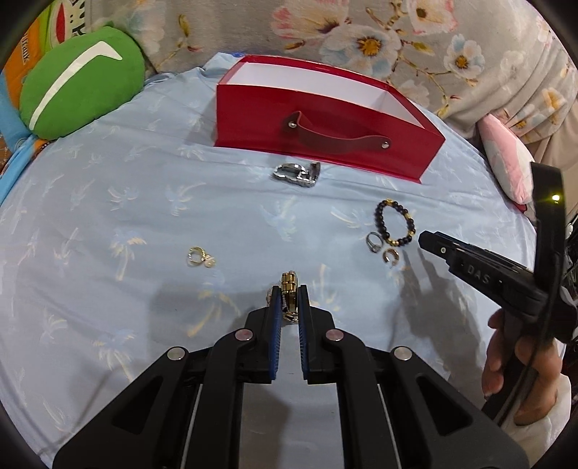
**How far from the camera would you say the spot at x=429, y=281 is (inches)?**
7.9 in.

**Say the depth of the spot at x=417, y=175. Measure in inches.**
12.2 in.

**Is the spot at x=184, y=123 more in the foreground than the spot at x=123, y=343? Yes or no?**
No.

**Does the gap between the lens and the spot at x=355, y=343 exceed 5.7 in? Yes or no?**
No.

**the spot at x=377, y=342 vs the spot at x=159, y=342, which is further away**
The spot at x=377, y=342.

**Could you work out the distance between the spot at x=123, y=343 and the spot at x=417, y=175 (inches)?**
16.7 in.

